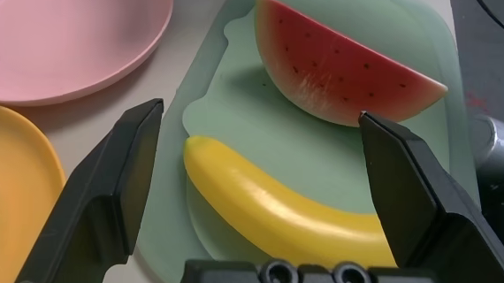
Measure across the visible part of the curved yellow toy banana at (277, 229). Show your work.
Real size ≈ 3.3 cm
Edges: (267, 252), (295, 192)
Apparent size = sqrt((295 - 267)^2 + (252 - 192)^2) = 66 px
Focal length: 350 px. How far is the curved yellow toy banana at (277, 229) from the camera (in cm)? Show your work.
Depth = focal length * real size / apparent size = 350 * 3.3 / 66 = 17.5 cm
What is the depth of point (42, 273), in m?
0.06
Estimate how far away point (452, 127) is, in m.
0.26
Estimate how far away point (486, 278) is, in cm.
7.0
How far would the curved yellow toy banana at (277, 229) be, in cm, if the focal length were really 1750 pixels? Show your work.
Depth = focal length * real size / apparent size = 1750 * 3.3 / 66 = 87.5 cm
